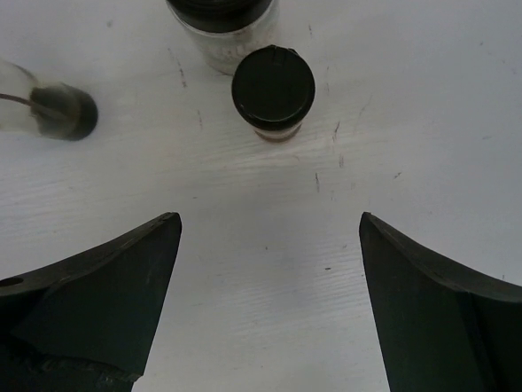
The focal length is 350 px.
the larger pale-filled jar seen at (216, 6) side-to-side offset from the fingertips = Left: 2.7cm
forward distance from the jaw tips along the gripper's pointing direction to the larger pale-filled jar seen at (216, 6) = 9.2cm
